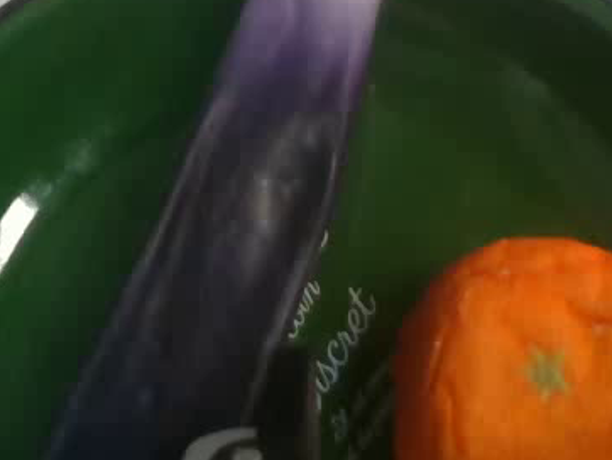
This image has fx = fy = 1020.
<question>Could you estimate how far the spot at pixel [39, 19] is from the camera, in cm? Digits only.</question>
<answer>23.5</answer>
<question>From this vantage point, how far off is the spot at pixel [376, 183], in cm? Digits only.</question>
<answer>25.3</answer>
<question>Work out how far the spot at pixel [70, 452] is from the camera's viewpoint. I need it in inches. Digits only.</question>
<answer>7.8</answer>
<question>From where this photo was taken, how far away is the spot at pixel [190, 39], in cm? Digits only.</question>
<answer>24.9</answer>
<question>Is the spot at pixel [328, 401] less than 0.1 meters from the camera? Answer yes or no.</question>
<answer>no</answer>
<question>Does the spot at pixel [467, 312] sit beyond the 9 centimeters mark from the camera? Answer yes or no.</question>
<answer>yes</answer>
